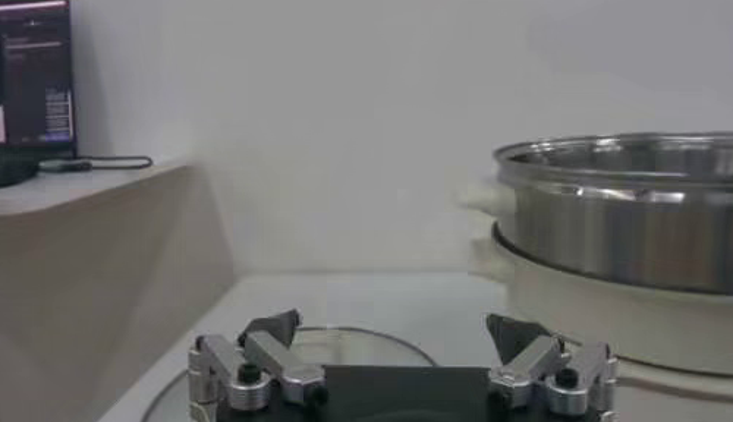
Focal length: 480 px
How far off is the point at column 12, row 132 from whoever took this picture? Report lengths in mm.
771 mm
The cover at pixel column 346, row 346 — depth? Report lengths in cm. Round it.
56 cm
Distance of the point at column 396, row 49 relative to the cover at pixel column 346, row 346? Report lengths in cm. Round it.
43 cm
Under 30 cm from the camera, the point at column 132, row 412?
no
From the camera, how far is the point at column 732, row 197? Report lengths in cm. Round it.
27 cm
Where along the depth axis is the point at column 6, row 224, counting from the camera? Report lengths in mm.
866 mm
